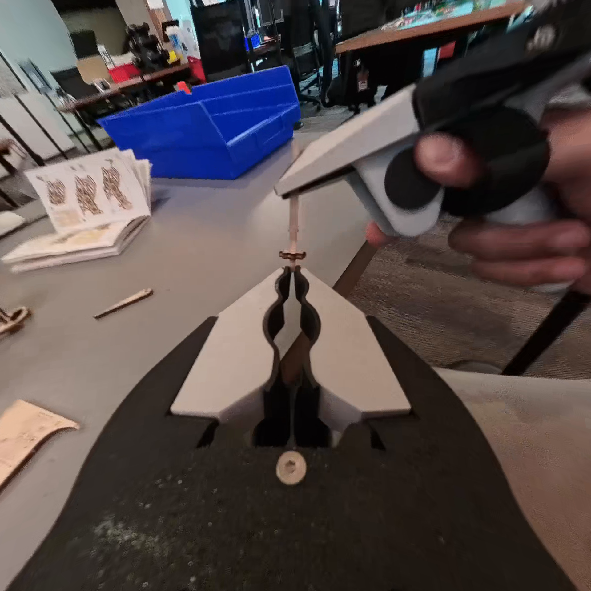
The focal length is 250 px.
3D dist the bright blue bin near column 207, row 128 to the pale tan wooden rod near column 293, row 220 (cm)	29.6
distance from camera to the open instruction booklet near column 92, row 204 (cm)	36.2
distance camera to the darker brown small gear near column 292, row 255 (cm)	13.8
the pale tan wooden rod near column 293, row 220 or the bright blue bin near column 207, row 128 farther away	bright blue bin
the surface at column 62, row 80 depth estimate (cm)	322.8
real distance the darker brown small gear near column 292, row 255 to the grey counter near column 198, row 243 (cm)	18.1
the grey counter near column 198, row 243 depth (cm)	27.9
